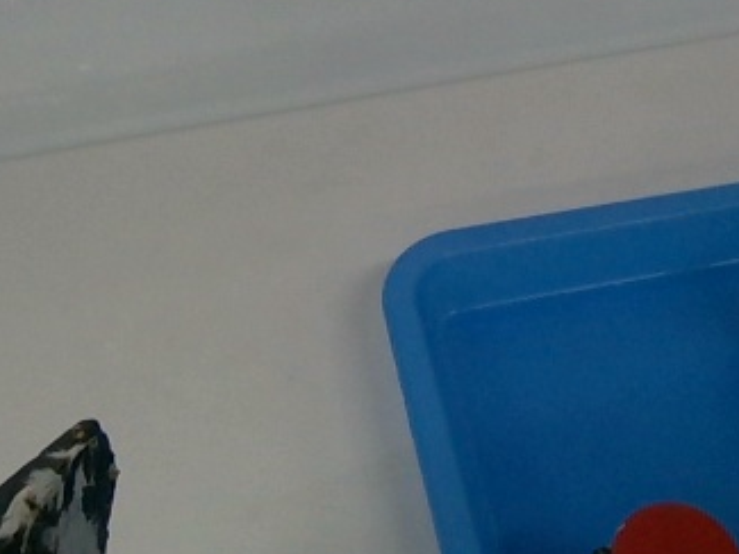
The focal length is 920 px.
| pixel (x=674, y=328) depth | 40 cm |
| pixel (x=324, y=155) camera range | 49 cm |
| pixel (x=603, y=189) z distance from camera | 46 cm |
